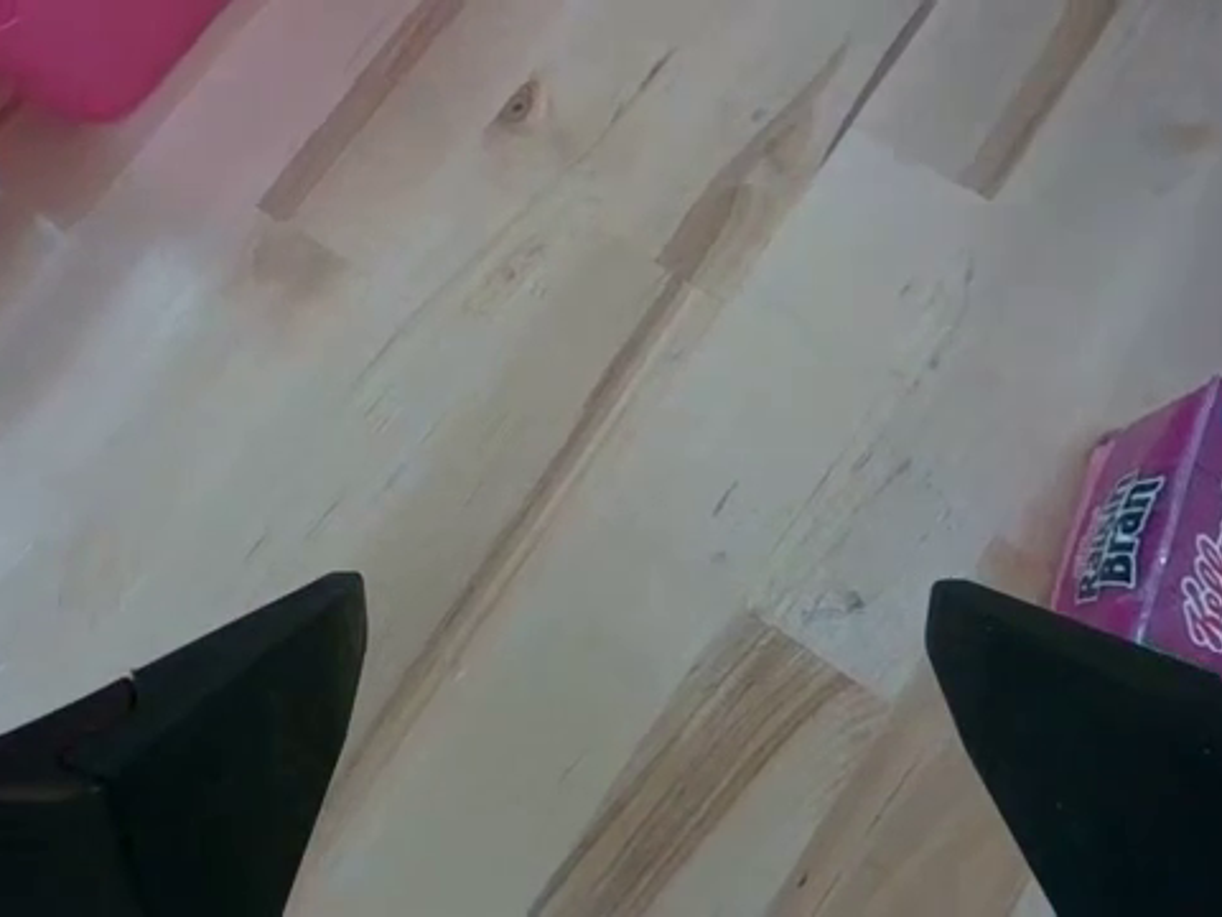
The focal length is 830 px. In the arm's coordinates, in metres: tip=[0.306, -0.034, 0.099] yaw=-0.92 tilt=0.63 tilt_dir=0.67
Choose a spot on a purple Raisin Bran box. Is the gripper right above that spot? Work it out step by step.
Purple Raisin Bran box: at (1220, 569)
Spot straight below the gripper: (623, 654)
Offset right in the image ≈ 0.113 m
Offset up in the image ≈ 0.013 m
Image right, in the arm's axes = (cos(yaw), sin(yaw)) = (cos(-0.92), sin(-0.92)) = (0.606, -0.796)
Image up, in the arm's axes = (-sin(yaw), cos(yaw)) = (0.796, 0.606)
Move = offset right × image right + offset up × image up = 0.113 × (0.606, -0.796) + 0.013 × (0.796, 0.606) = (0.079, -0.082) m
Goal = tip + move = (0.306, -0.034) + (0.079, -0.082) = (0.385, -0.116) m
Length of the move = √(0.079² + (-0.082)²) = 0.114 m
Lined up (within 0.02 m)? 0.114 ≥ 0.02, so no
